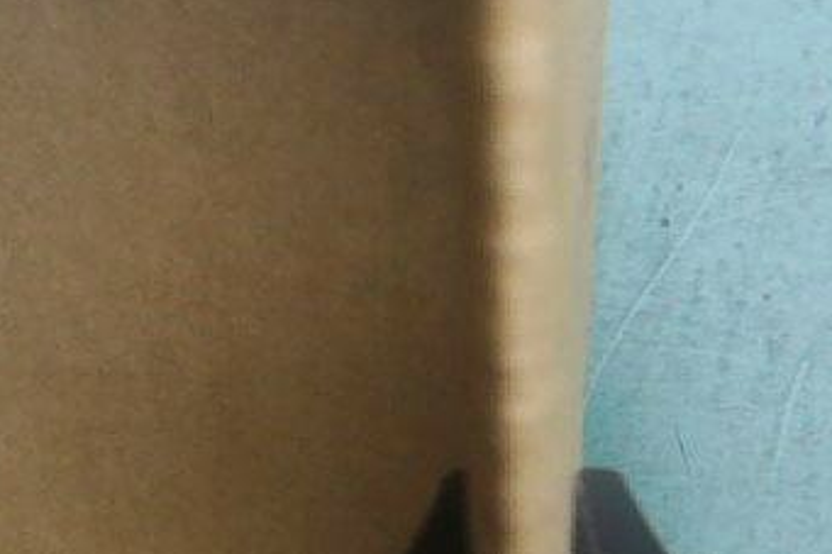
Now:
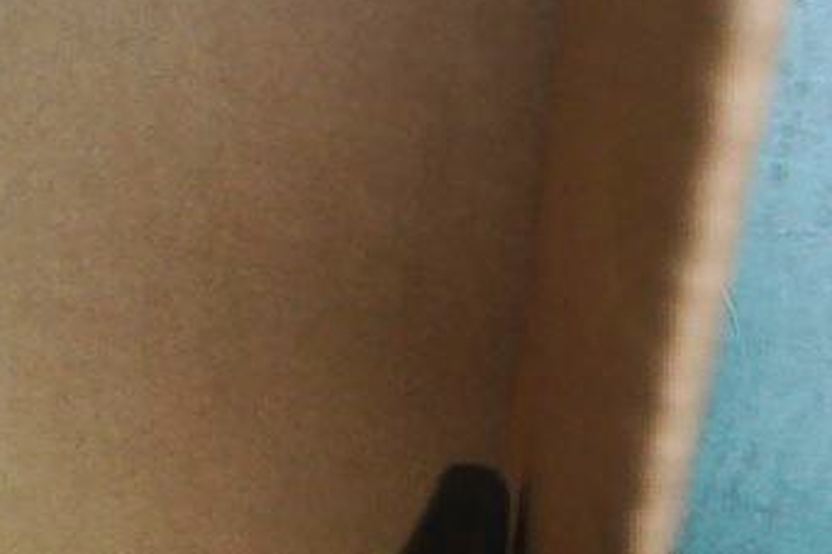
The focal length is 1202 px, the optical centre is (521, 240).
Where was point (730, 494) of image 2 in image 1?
out of view
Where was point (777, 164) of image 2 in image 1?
[722, 358]
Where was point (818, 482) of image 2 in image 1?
out of view
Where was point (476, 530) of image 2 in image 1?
on the gripper
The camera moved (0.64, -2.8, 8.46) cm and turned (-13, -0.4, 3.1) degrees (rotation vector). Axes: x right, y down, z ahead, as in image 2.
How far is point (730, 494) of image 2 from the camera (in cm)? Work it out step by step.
Same point in image 1: out of view, so can't triangulate
Estimated depth ~ 21.7 cm
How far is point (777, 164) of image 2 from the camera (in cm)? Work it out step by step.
Same point in image 1: (722, 358)
Lens distortion: small
Corrected for the turn = (722, 358) rotated by (13, 0.4, -3.1) degrees = (730, 73)
Shift in y = 73 - 164 = -91 px
Pixels from centre = 73 - 240 = -167 px
Depth = (focal length * move down - pixels from centre * move ahead) / shift = (1202 * (-2.8) - (-167) * 8.46) / (-91) = (-3365.6 - (-1412.82)) / (-91) = -1952.78 / (-91) = 21.5 cm
